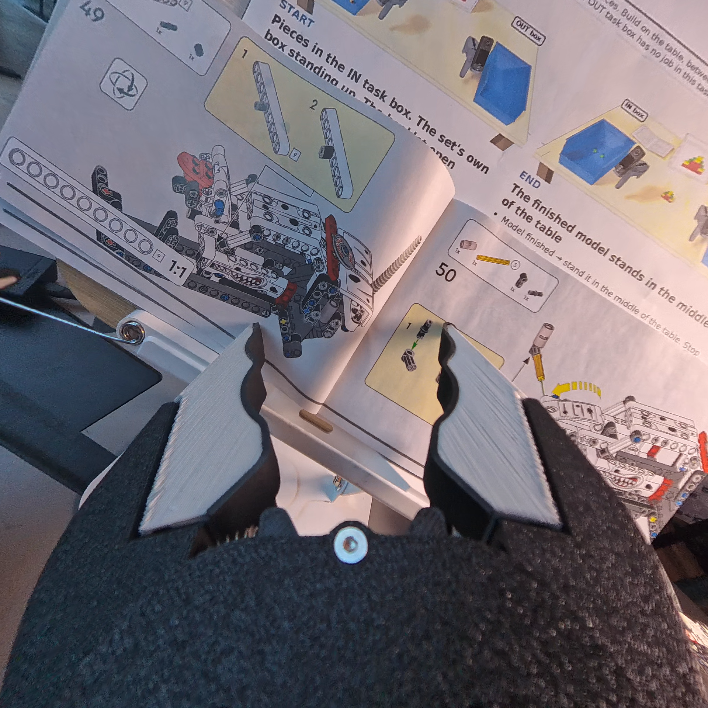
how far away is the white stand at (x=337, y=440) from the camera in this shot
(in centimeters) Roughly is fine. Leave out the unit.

14

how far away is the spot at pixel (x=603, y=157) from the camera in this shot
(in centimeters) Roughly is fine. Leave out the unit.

14

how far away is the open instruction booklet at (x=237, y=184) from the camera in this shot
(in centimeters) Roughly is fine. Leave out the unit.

14

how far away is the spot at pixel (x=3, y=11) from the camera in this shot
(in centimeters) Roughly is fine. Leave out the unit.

293

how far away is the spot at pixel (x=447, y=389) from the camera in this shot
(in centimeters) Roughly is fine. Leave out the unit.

10

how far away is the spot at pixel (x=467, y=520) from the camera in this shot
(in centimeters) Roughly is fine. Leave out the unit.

7

